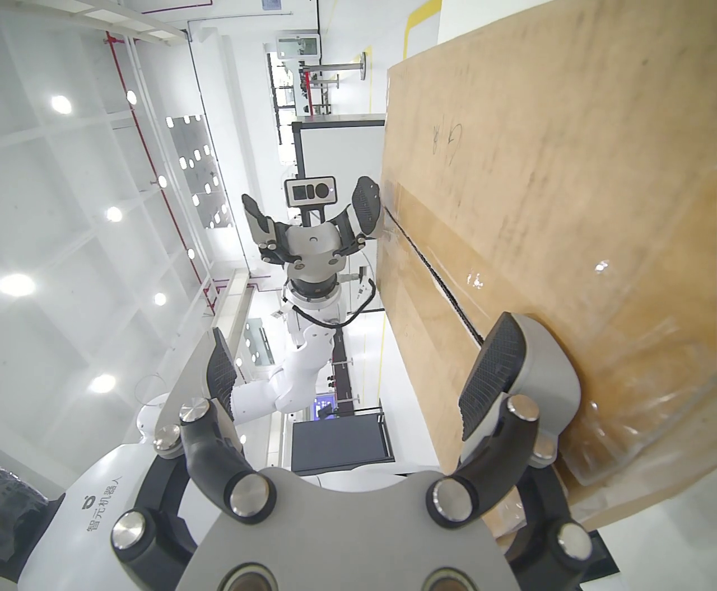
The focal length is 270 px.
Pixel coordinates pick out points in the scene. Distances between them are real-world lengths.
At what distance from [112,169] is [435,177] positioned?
5731 millimetres

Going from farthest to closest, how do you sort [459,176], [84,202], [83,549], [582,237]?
1. [84,202]
2. [83,549]
3. [459,176]
4. [582,237]

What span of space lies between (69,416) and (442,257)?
15.715 ft

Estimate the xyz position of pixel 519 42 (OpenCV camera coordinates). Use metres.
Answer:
(0.062, -0.093, 0.091)

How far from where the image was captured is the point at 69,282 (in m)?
3.293

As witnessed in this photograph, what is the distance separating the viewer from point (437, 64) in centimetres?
14.7

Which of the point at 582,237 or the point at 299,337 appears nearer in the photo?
the point at 582,237

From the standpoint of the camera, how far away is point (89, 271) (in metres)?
3.607

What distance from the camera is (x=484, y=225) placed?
0.123m

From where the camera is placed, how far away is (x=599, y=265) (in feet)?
0.235

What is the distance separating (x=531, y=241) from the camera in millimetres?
97

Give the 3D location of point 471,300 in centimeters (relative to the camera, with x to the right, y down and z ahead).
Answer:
(6.2, 0.4, 13.9)

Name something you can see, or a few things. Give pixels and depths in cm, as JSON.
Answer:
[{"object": "box", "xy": [532, 196], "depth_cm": 9.5}]

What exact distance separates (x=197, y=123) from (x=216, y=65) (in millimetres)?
1114

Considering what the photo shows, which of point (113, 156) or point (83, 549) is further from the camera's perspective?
point (113, 156)

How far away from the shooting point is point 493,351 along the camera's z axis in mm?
99

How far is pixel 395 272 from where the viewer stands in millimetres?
288

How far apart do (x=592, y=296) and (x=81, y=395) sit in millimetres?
4937
